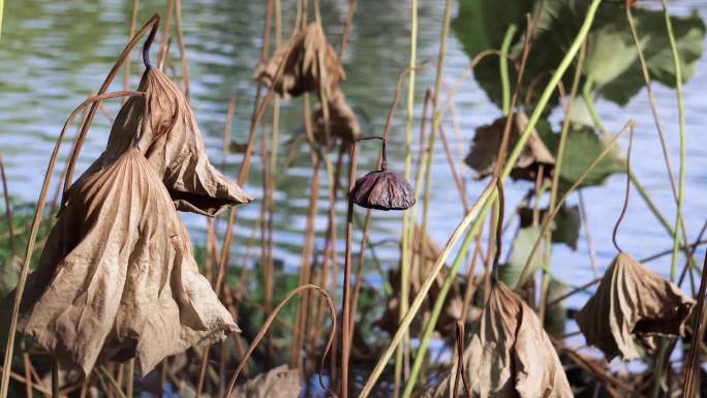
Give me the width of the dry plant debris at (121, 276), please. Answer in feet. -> Around 0.8 feet.
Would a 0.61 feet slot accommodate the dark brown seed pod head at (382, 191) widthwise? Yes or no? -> Yes.
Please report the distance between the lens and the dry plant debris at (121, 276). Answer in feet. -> Around 6.7 feet.
